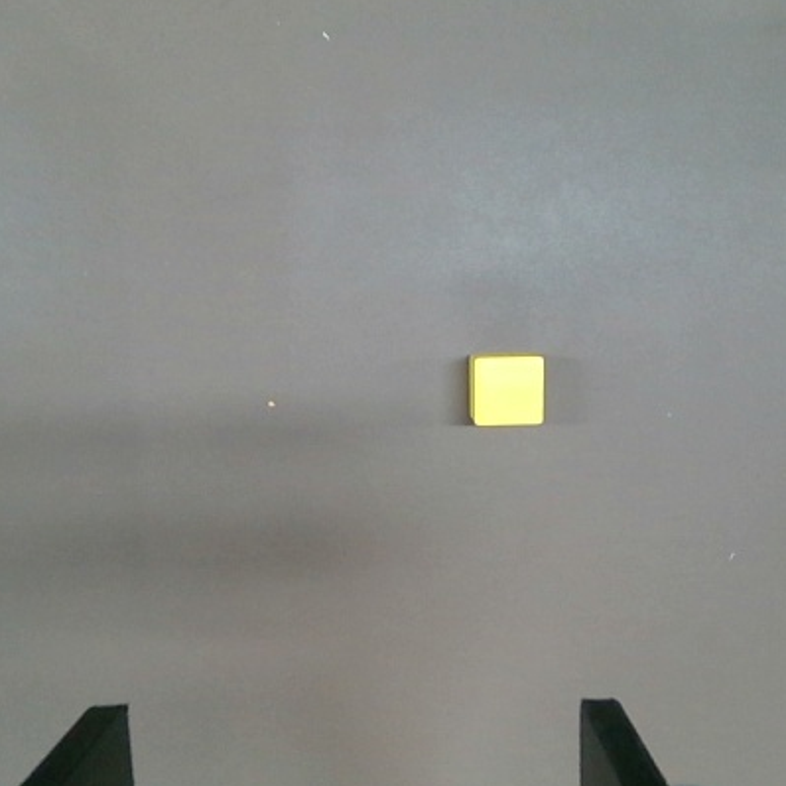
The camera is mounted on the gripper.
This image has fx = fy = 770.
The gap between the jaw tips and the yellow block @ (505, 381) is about 40.7 cm.
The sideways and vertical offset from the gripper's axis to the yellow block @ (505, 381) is 8.6 cm to the right and 5.6 cm up.
